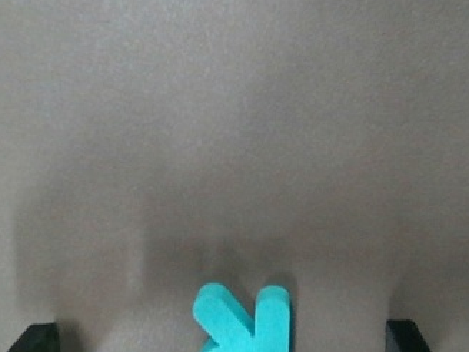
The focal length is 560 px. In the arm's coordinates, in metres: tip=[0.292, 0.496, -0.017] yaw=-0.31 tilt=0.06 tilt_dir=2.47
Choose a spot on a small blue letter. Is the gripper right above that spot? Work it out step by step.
Small blue letter: at (243, 342)
Going straight down, the gripper lands at: (224, 328)
Gap right in the image ≈ 0.008 m
Gap up in the image ≈ 0.005 m (measured in the arm's xy plane; from this camera angle, the point appears below the landing spot)
Image right, in the arm's axes = (cos(yaw), sin(yaw)) = (cos(-0.31), sin(-0.31)) = (0.952, -0.305)
Image up, in the arm's axes = (-sin(yaw), cos(yaw)) = (0.305, 0.952)
Move = gap right × image right + gap up × image up = 0.008 × (0.952, -0.305) + 0.005 × (0.305, 0.952) = (0.009, 0.002) m
Goal = tip + move = (0.292, 0.496) + (0.009, 0.002) = (0.301, 0.498) m
Length of the move = √(0.009² + 0.002²) = 0.009 m
Lined up (within 0.02 m)? 0.009 < 0.02, so yes
